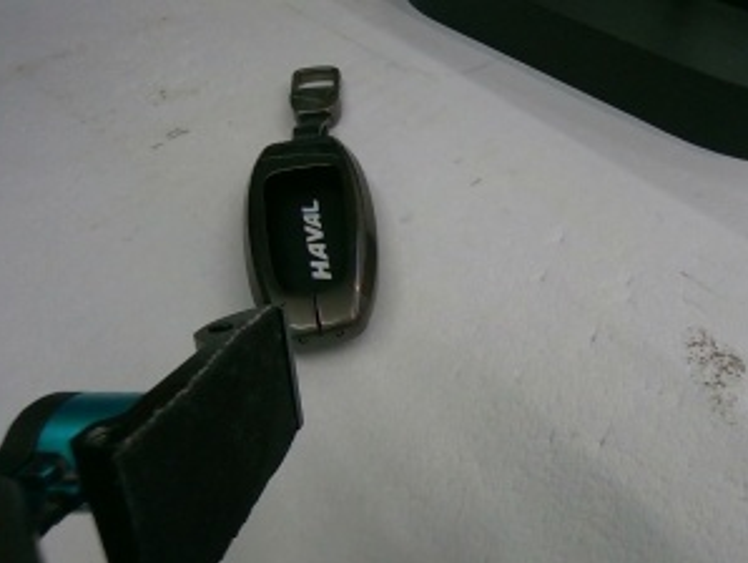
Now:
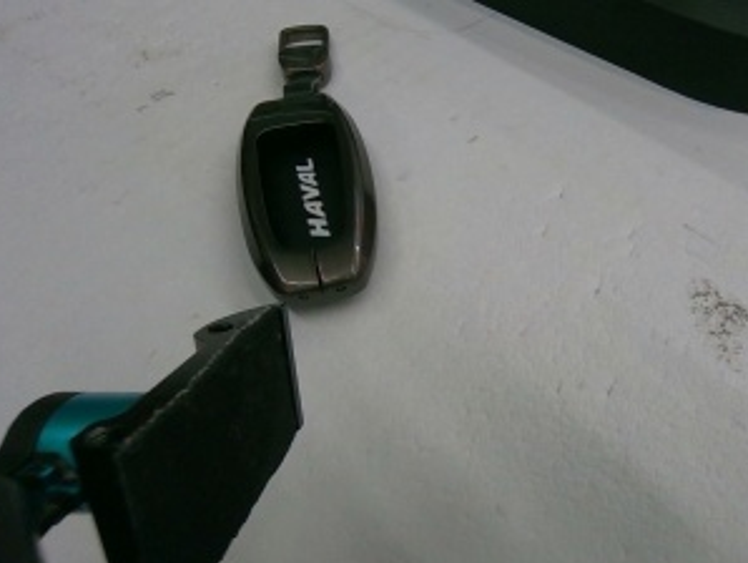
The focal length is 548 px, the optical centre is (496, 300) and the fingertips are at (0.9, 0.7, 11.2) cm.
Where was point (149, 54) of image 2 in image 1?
[167, 92]
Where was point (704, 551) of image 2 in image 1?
out of view
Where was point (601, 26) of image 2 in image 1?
[604, 71]
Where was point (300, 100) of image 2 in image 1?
[309, 142]
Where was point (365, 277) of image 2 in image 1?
[363, 321]
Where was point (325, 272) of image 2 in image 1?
[324, 315]
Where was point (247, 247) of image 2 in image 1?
[249, 287]
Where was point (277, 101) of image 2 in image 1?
[286, 143]
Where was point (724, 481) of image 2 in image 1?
[714, 539]
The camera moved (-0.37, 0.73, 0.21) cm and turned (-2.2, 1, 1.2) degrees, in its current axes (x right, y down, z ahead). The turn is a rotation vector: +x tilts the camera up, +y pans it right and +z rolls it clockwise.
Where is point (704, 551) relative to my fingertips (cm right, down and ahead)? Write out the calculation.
Same point in image 1: out of view, so can't triangulate
Depth: about 12.2 cm
Right of the camera = (x - centre x) * depth / focal length = (704 - 496) * 12.2 / 548 = 4.6 cm
Down from the camera = (y - centre y) * depth / focal length = (551 - 300) * 12.2 / 548 = 5.6 cm
Offset = (right, down, depth) - fingertips = (4.6, 5.6, 12.2) - (0.9, 0.7, 11.2) = (3.7, 4.9, 1.0) cm
Between the fingers? no
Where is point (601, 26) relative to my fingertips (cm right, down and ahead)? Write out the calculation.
Same point in image 1: (604, 71)
Lens distortion: small
Without the rotation = (604, 71) rotated by (2.2, -1, -1.2) degrees = (591, 45)
Disparity in y = 45 - 26 = 19 px
Pixels from centre = 45 - 300 = -255 px
Depth = (focal length * move down - pixels from centre * move ahead) / disparity = (548 * 0.73 - (-255) * 0.21) / 19 = (400.04 - (-53.55)) / 19 = 453.59 / 19 = 23.9 cm
Right of the camera: about 4.6 cm
Down from the camera: about -12.1 cm
Offset = (right, down, depth) - fingertips = (4.6, -12.1, 23.9) - (0.9, 0.7, 11.2) = (3.7, -12.8, 12.7) cm
Between the fingers? no
